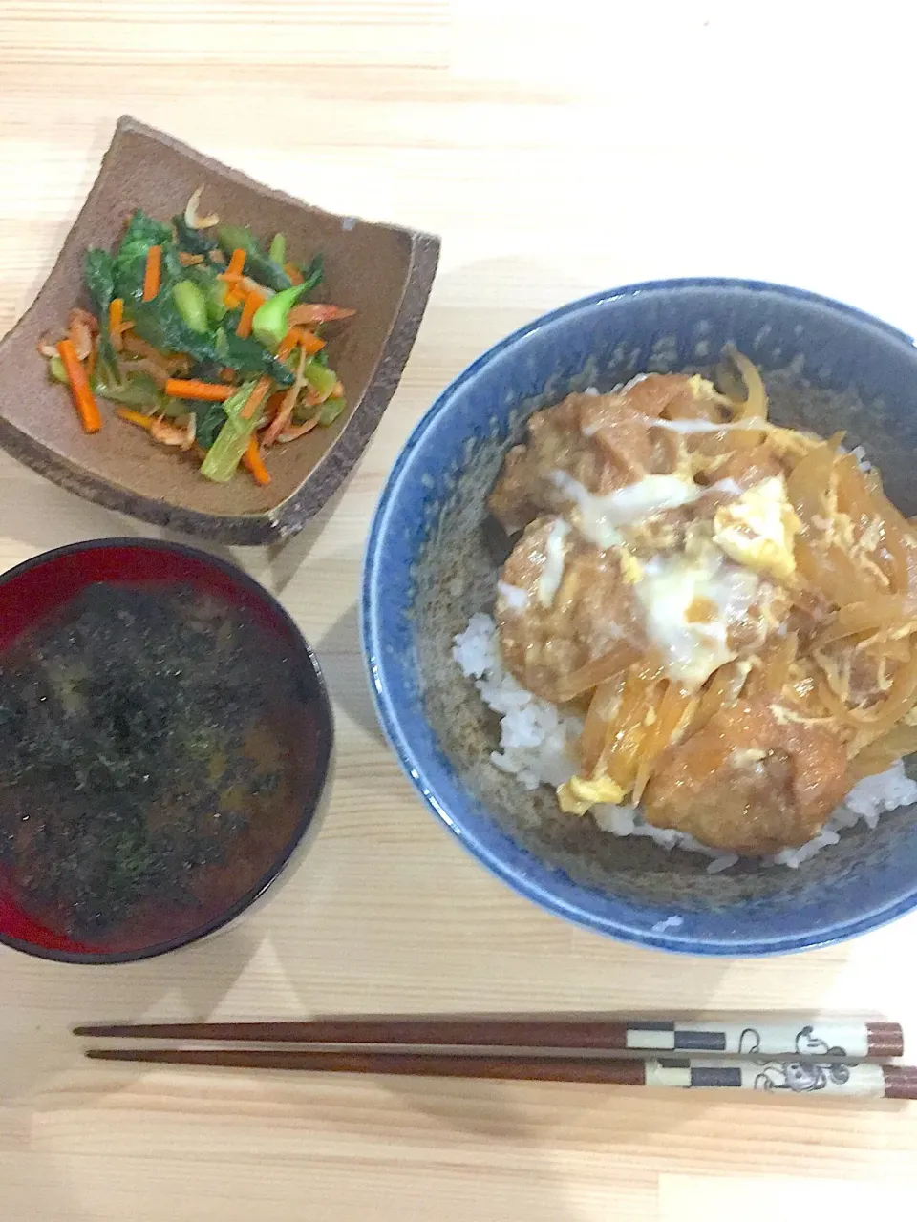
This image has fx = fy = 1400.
further back: the stir-fried greens or the surface at x=635, y=345:
the stir-fried greens
the wooden chopstick at x=558, y=1033 camera distance:
14.1 inches
range to the carrot julienne at x=79, y=388:
15.2 inches
the surface at x=810, y=240 camera range:
15.6 inches
the surface at x=104, y=343 range from camera:
15.4 inches
